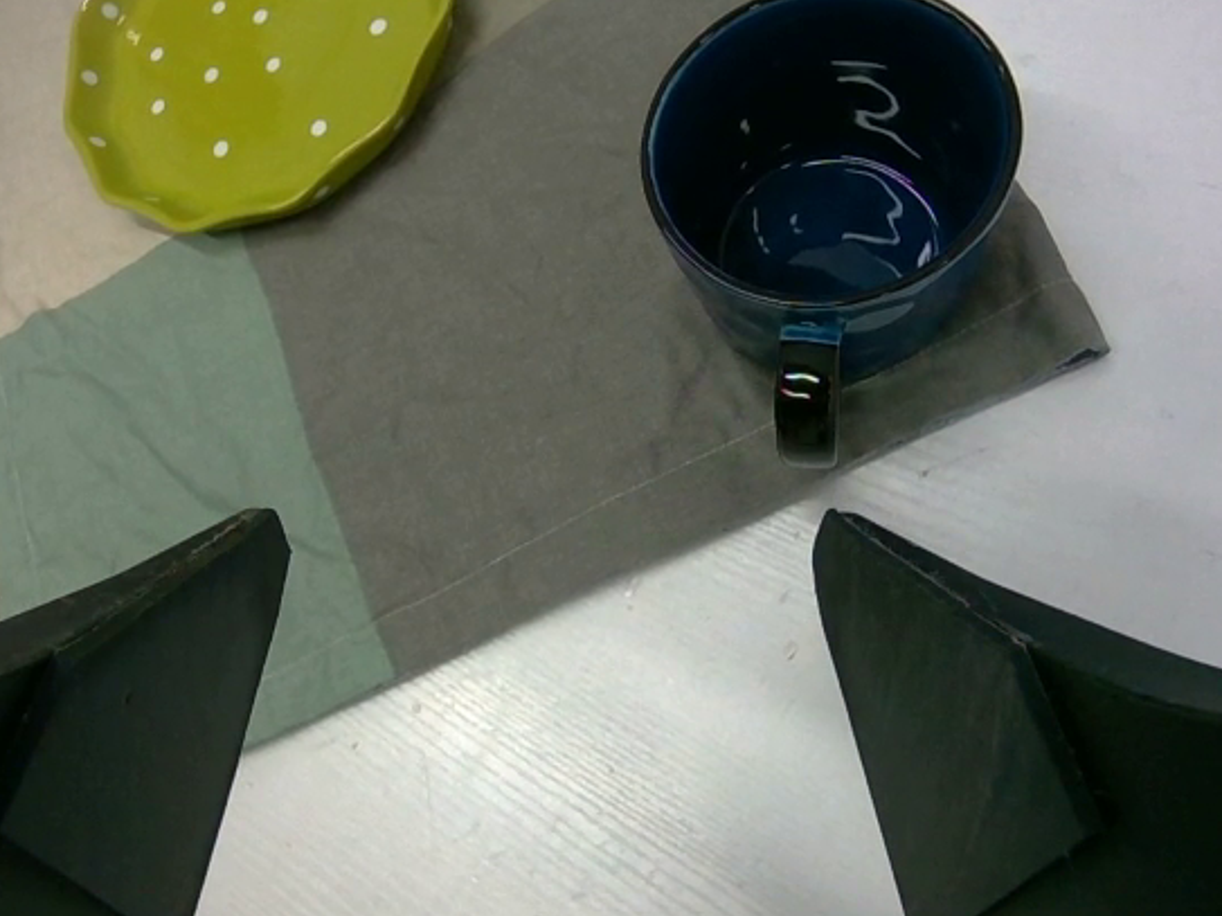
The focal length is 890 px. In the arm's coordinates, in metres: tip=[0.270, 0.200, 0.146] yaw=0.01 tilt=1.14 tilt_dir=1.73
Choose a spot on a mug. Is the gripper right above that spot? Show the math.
Mug: pixel (833, 149)
Going straight down, the gripper lands at: (693, 582)
Error right in the picture ≈ 0.054 m
Error up in the picture ≈ 0.133 m
Picture right, in the arm's axes = (cos(yaw), sin(yaw)) = (cos(0.01), sin(0.01)) = (1.000, 0.010)
Picture up, in the arm's axes = (-sin(yaw), cos(yaw)) = (-0.010, 1.000)
Move = error right × picture right + error up × picture up = 0.054 × (1.000, 0.010) + 0.133 × (-0.010, 1.000) = (0.053, 0.134) m
Goal = tip + move = (0.270, 0.200) + (0.053, 0.134) = (0.323, 0.334) m
Length of the move = √(0.053² + 0.134²) = 0.144 m
Lined up (within 0.02 m)? 0.144 ≥ 0.02, so no
